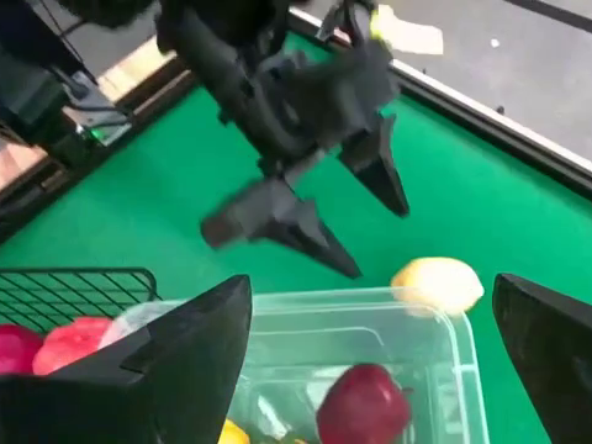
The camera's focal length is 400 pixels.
The lemon seen at <435, 283> sits 26.0 centimeters from the gripper's fingertips.
